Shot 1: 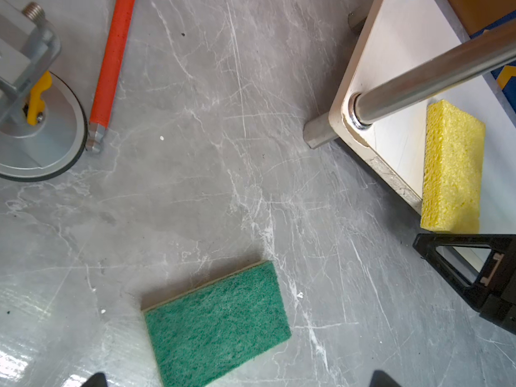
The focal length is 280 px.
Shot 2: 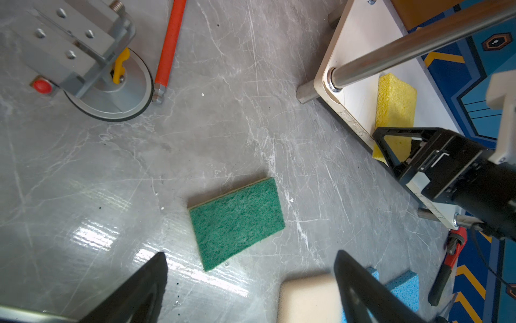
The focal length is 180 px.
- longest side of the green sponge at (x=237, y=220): 11 cm
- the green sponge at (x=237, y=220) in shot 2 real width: 7 cm
